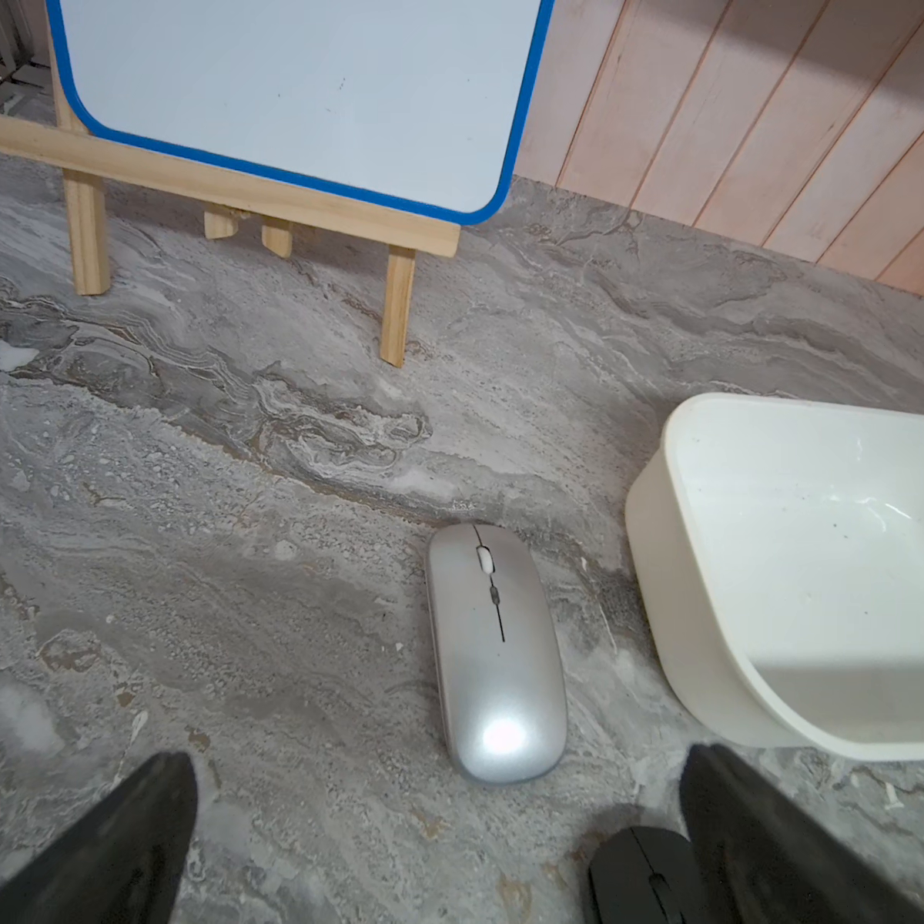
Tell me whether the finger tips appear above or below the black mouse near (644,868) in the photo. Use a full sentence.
The finger tips appear above the black mouse near (644,868) in the photo.
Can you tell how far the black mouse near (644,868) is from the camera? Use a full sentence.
From the viewpoint of this photo, the black mouse near (644,868) is 19.8 centimetres away.
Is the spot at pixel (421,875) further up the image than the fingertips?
No.
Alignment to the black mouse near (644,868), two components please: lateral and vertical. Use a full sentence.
Relative to where the gripper currently aims, the black mouse near (644,868) lies 7.8 centimetres to the right and 12.7 centimetres down.
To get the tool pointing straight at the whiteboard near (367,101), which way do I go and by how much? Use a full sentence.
To line the gripper up with the whiteboard, it should move 3.3 centimetres to the left and 12.3 centimetres up.
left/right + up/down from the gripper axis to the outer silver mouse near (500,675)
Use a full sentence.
Aligning the claw with the outer silver mouse near (500,675) in the end effector's frame takes 2.6 centimetres to the right and 8.0 centimetres down.
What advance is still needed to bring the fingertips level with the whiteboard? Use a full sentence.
Depth-wise, along the approach, the whiteboard lies in front of the fingers by 22.2 centimetres.
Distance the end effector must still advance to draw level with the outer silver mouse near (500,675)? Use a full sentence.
The along-axis distance from the fingertips to the outer silver mouse near (500,675) works out to 9.4 centimetres.
